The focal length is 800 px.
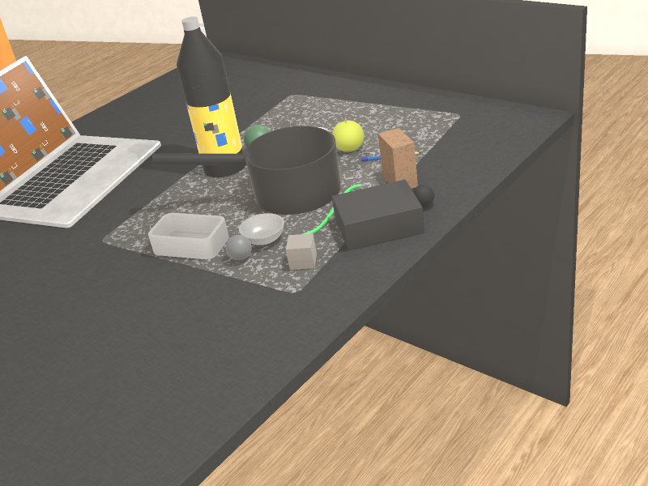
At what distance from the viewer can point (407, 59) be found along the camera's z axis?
5.998 feet

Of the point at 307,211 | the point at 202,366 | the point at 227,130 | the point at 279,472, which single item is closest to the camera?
the point at 202,366

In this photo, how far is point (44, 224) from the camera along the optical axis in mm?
1545

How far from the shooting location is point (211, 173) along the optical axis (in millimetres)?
1610

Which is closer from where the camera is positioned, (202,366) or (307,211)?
(202,366)

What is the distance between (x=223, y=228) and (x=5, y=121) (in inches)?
24.85

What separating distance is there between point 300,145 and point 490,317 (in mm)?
822

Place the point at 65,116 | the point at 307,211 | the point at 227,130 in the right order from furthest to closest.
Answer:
1. the point at 65,116
2. the point at 227,130
3. the point at 307,211

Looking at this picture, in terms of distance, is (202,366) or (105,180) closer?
(202,366)

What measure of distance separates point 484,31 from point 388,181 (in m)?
0.426

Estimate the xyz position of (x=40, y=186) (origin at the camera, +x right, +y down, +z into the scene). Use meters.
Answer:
(-0.589, -0.117, 1.662)

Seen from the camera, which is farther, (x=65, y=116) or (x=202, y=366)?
(x=65, y=116)

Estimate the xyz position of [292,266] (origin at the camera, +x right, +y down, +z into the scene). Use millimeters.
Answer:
(-52, 39, 1305)

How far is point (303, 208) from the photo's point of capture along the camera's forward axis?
144.5cm

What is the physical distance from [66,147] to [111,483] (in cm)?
101.7

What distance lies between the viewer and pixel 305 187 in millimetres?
1422

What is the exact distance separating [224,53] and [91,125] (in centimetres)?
46.7

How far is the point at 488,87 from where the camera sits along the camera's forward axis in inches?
68.03

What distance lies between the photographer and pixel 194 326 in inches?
48.10

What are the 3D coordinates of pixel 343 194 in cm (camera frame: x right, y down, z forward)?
(3.3, -8.4, 138.3)

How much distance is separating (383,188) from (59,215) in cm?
64.0

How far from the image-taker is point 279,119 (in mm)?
1797

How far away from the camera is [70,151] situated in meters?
1.782
